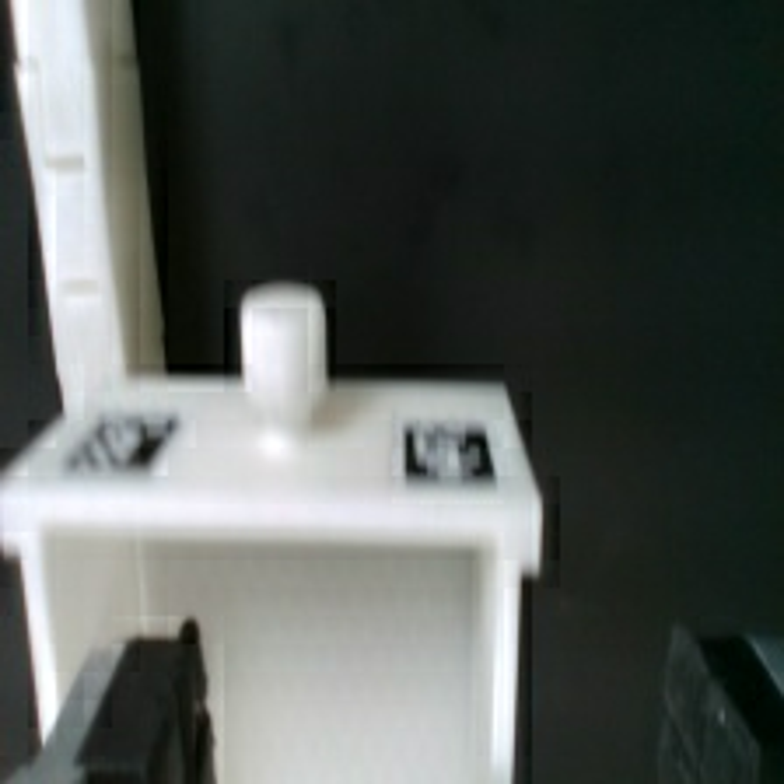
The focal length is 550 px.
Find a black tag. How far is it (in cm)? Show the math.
Pixel: (435, 449)
Edge pixels: (407, 453), (488, 453)
Span in the image = 488 − 407 = 81 px
Physical span ≈ 1.9 cm
Distance from the camera = focal length × physical span / span in the image = 550 × 1.9 / 81 = 12.9 cm
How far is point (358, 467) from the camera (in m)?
0.12
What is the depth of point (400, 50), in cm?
18.3
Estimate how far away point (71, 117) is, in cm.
16.0
